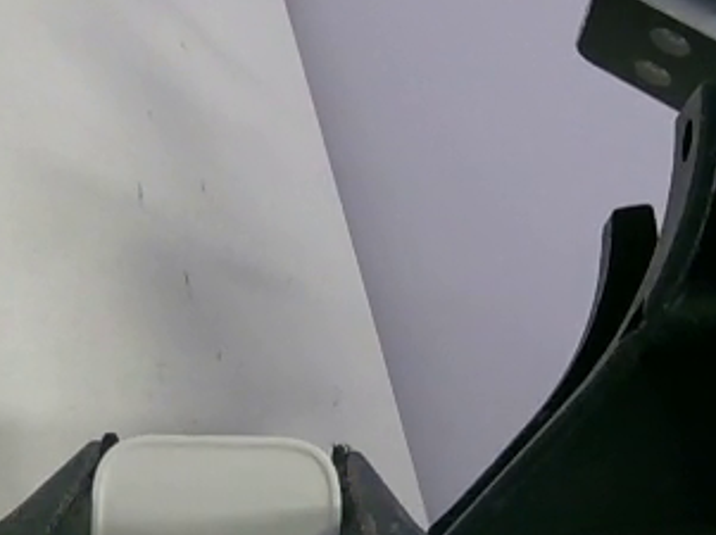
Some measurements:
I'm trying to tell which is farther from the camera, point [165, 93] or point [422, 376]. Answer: Point [422, 376]
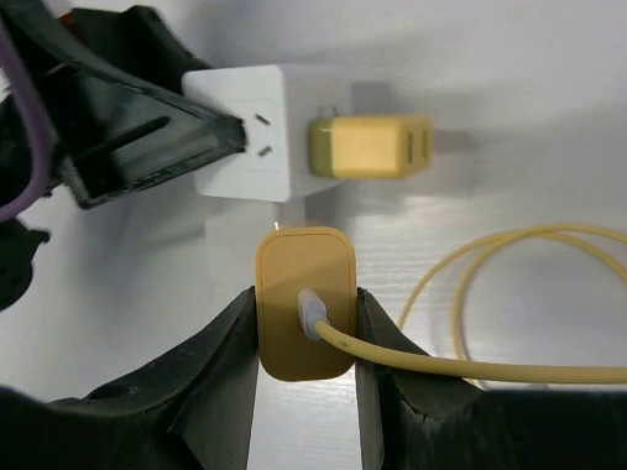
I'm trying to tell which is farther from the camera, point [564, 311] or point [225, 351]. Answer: Point [564, 311]
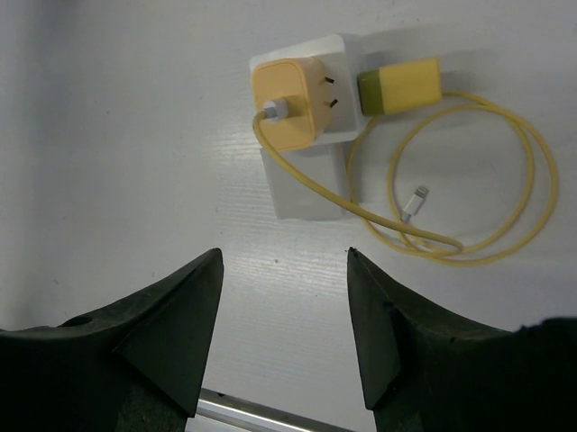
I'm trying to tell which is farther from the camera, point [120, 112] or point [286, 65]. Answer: Point [120, 112]
